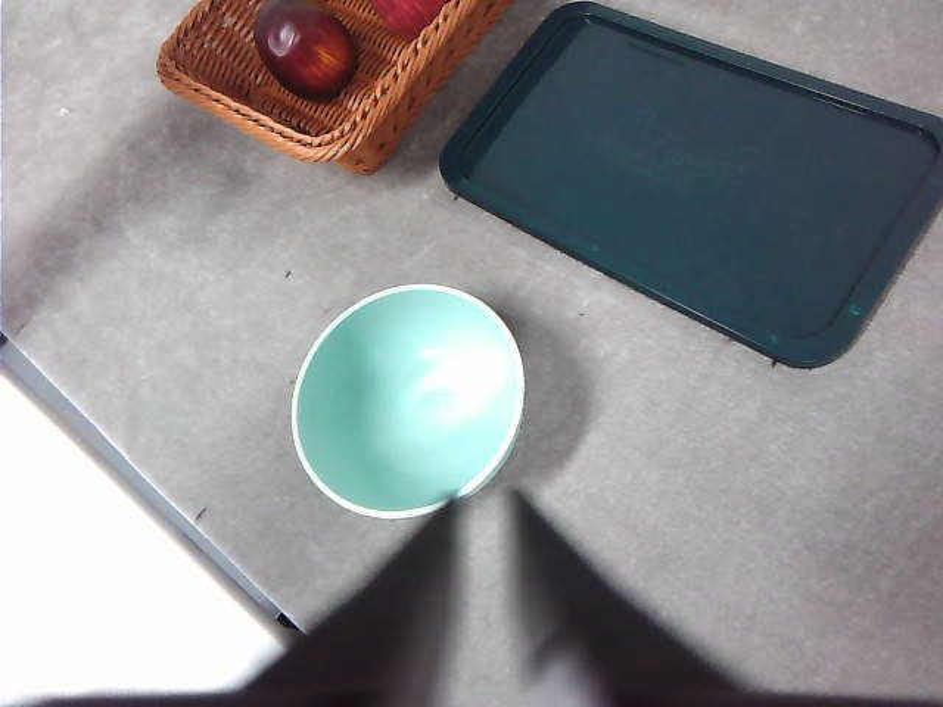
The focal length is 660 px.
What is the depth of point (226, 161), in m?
0.493
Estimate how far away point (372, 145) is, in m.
0.423
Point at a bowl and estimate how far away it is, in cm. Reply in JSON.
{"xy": [408, 399], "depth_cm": 38.0}
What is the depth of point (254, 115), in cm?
41.1
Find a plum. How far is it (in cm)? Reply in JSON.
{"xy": [305, 49], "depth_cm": 44.0}
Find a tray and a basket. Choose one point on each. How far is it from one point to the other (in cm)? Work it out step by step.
Tray: pixel (693, 177), depth ≈ 38.9 cm
Basket: pixel (336, 145), depth ≈ 38.9 cm
Difference in the image plane ≈ 20.9 cm
Depth difference = 38.9 − 38.9 = 0.0 cm
Straight-line distance = √(difference in the image plane² + depth difference²) = √(20.9² + 0.0²) = 20.9 cm
